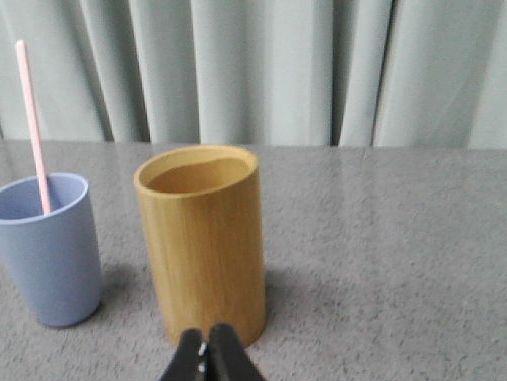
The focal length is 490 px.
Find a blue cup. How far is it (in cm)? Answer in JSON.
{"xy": [46, 250], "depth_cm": 35.2}
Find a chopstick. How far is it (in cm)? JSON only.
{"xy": [33, 120], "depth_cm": 39.9}
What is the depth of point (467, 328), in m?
0.352
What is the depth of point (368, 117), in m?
0.642
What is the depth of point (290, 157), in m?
0.655
